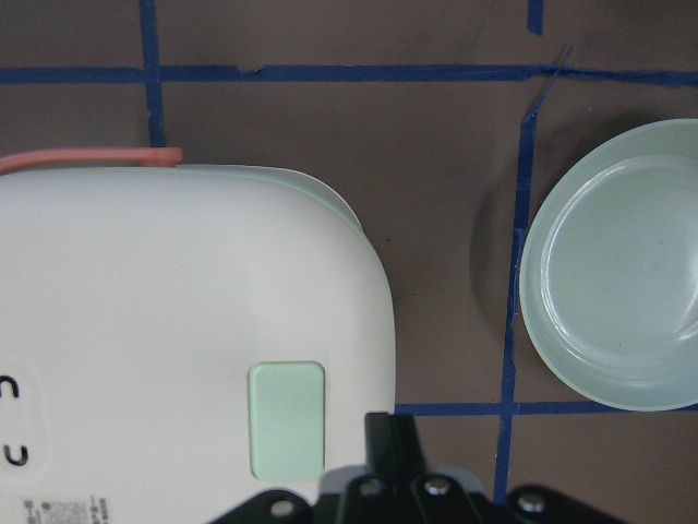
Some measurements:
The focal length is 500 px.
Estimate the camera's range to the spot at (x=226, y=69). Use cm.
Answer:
Estimated at 32.2 cm.
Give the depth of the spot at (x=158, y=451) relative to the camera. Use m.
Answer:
0.180 m or so.
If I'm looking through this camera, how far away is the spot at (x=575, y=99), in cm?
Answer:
Approximately 33.1 cm.
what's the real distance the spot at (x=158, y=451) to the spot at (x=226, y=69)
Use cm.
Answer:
23.7 cm or so.
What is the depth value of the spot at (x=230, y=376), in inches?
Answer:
It's roughly 6.9 in from the lens.
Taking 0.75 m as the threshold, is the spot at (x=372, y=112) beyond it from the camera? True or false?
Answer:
false
